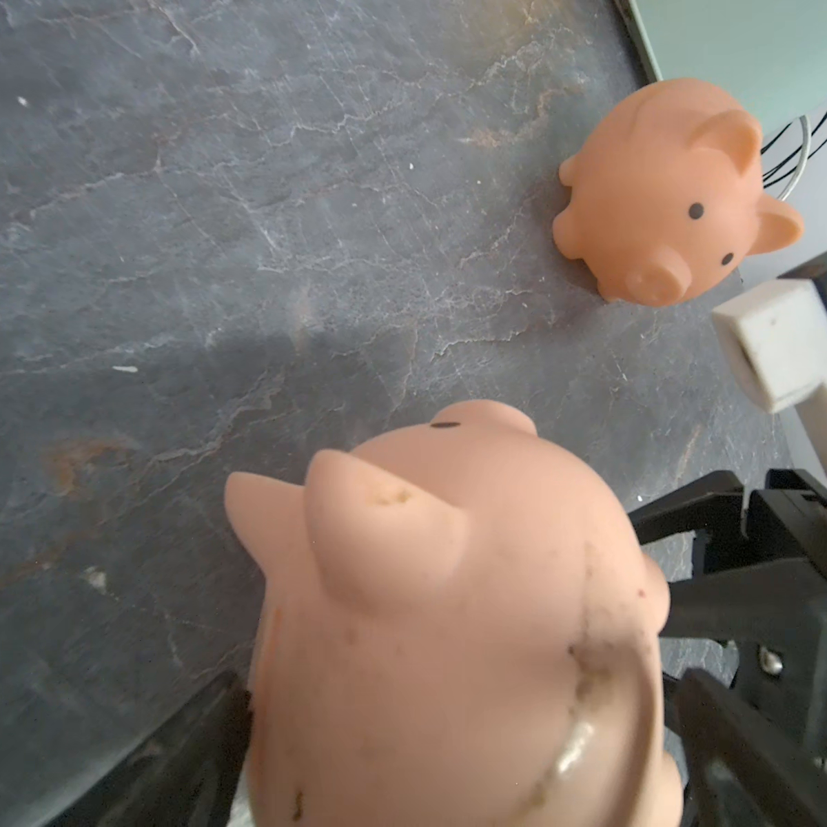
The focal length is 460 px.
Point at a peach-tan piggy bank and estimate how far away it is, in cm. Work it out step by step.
Location: (669, 213)
Endpoints: (615, 107), (713, 286)
Apparent size = sqrt((713 - 615)**2 + (286 - 107)**2) = 204 px
Real size ~ 10.8 cm
Distance = focal length * real size / apparent size = 460 * 10.8 / 204 = 24.4 cm
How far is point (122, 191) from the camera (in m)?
0.138
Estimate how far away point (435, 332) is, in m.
0.211
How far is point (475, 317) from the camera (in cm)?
23.0
